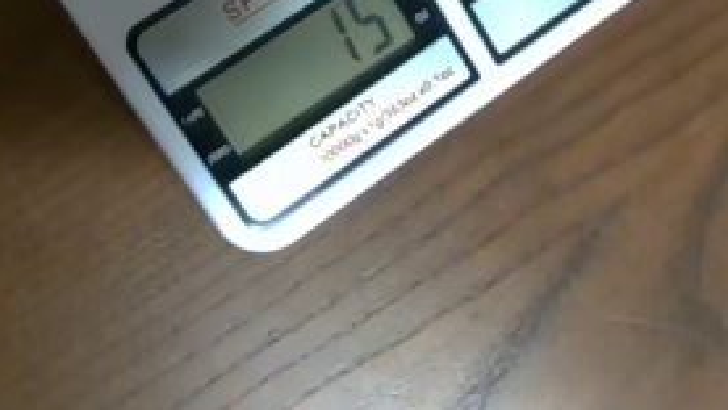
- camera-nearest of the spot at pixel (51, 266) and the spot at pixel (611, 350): The spot at pixel (51, 266)
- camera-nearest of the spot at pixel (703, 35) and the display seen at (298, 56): The display seen at (298, 56)
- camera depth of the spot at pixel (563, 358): 24 cm
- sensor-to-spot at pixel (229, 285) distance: 22 cm
